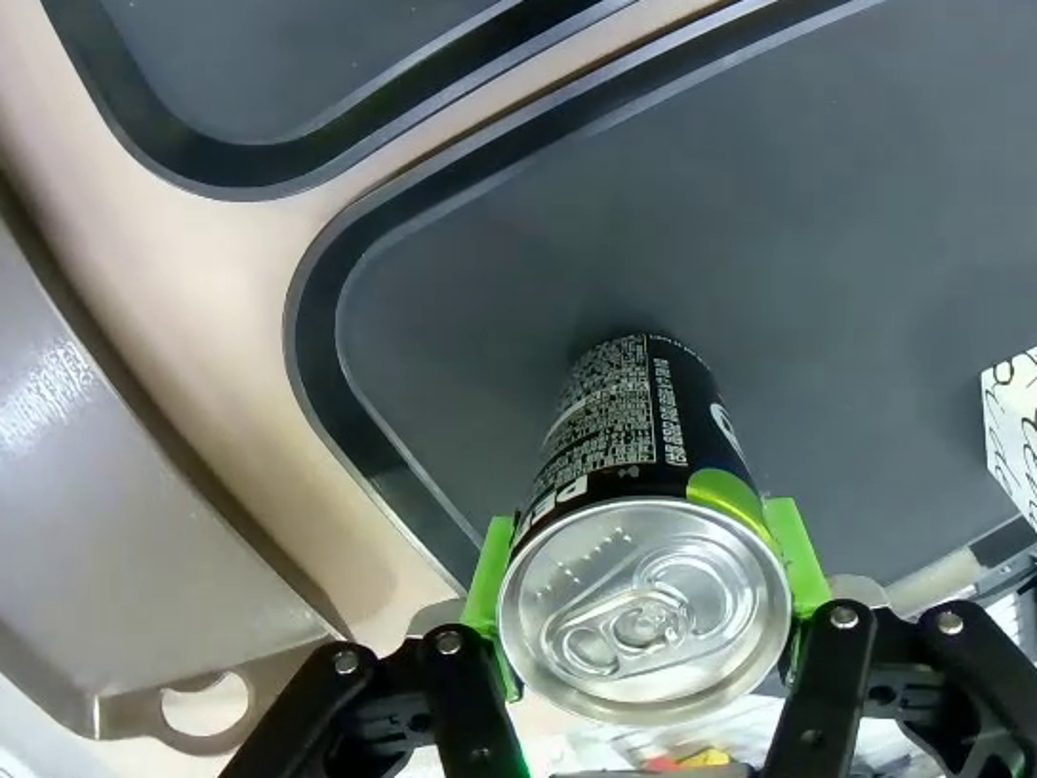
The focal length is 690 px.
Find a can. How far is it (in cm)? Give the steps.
Pixel: (645, 605)
Opposite edges: (503, 581), (755, 492)
Size in pixels = √((755 - 503)² + (581 - 492)²) = 267 px
Actual size ≈ 4.6 cm
Distance = focal length × actual size / size in pixels = 690 × 4.6 / 267 = 11.9 cm
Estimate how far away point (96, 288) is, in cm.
19.8
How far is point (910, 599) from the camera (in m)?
0.285
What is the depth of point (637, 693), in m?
0.114
